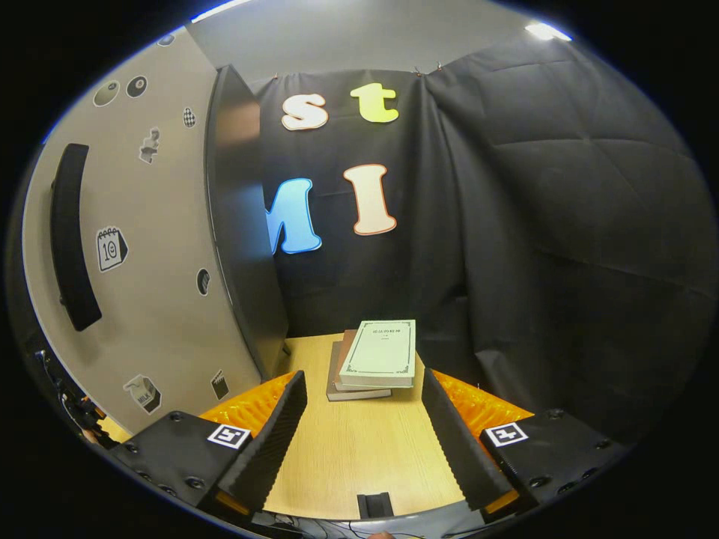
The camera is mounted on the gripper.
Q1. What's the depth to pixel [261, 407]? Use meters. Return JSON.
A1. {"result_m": 0.091}

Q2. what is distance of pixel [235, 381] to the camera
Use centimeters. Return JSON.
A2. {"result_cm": 32.6}

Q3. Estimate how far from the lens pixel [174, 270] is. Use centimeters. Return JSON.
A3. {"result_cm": 24.4}

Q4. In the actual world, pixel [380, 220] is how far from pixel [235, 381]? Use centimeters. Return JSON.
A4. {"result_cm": 70.9}

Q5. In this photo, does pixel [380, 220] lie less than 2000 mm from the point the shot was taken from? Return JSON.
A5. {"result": true}

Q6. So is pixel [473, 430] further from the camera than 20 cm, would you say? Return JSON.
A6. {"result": false}

